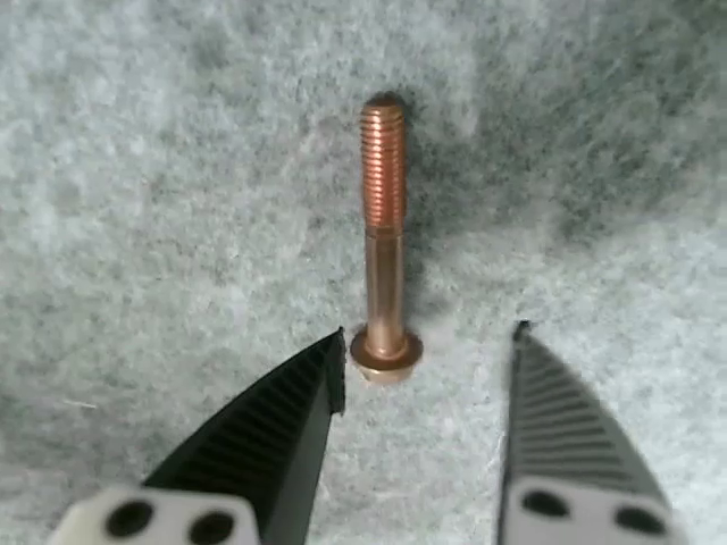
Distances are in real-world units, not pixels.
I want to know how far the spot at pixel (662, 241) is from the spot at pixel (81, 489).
Roughly 19.6cm in a straight line.

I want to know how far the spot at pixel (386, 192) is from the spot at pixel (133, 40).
Roughly 5.8cm in a straight line.

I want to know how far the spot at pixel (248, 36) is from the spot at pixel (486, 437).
Roughly 15.8cm in a straight line.

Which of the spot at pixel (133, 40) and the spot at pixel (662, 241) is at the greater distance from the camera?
The spot at pixel (662, 241) is farther.

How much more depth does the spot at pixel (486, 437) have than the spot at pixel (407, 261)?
It's 5.6cm farther away.

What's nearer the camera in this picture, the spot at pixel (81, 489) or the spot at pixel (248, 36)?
The spot at pixel (248, 36), it seems.

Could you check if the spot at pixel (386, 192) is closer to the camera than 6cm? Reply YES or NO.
NO

